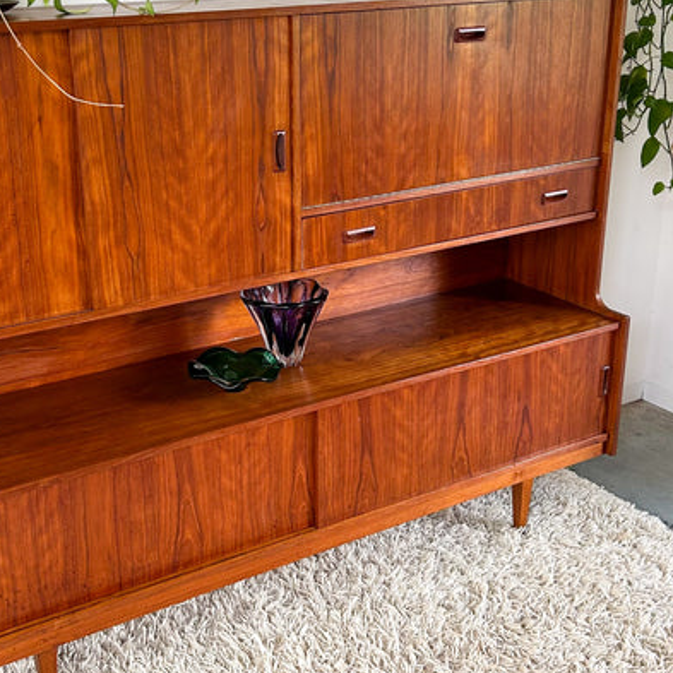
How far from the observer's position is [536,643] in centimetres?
210

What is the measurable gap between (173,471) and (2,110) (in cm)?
71

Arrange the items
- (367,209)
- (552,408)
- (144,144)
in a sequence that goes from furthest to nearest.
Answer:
(552,408) → (367,209) → (144,144)

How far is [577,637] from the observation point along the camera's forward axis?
212 centimetres

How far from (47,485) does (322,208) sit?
72 cm

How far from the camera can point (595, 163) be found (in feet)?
7.56

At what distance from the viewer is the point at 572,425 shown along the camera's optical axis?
95.4 inches

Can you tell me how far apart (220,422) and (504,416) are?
0.72 m

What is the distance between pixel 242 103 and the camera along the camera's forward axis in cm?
177

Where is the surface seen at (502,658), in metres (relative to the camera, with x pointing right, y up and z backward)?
(0.33, -0.64, -2.06)

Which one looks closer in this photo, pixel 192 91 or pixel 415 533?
pixel 192 91

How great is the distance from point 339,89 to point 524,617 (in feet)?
3.81

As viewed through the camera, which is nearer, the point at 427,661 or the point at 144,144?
the point at 144,144

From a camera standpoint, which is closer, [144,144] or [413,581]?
[144,144]

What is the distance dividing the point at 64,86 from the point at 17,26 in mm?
117

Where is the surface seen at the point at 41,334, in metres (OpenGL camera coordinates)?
(-0.58, 0.00, -1.96)

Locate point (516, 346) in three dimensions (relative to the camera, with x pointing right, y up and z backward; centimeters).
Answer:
(39, -2, -224)

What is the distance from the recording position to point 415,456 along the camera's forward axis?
2.17 m

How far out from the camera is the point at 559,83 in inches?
85.3

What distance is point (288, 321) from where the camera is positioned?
80.3 inches

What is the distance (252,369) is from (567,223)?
0.83m

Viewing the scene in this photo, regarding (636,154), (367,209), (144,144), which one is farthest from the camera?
(636,154)

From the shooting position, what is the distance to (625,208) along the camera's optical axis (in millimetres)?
2917
